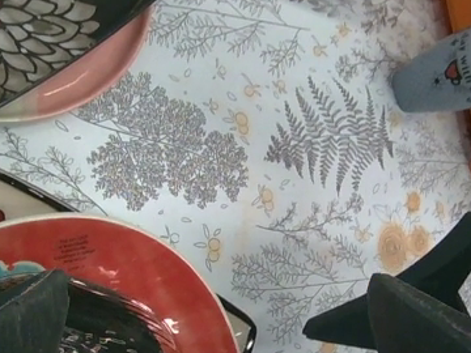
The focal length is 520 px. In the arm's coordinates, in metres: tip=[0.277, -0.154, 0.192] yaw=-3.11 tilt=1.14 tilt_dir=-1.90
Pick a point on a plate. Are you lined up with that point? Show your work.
Plate: at (105, 251)
Where the gripper would land if lowered vertically: (34, 289)
Offset right in the image ~ 0.027 m
Offset up in the image ~ 0.021 m
Image right, in the arm's axes = (cos(yaw), sin(yaw)) = (cos(-3.11), sin(-3.11)) = (-1.000, -0.032)
Image up, in the arm's axes = (-sin(yaw), cos(yaw)) = (0.032, -1.000)
Move = offset right * image right + offset up * image up = 0.027 * (-1.000, -0.032) + 0.021 * (0.032, -1.000) = (-0.026, -0.022) m
Target = tip + move = (0.277, -0.154) + (-0.026, -0.022) = (0.251, -0.176) m
Length of the move = sqrt((-0.026)**2 + (-0.022)**2) = 0.034 m
Lined up (within 0.02 m)? 0.034 >= 0.02, so no
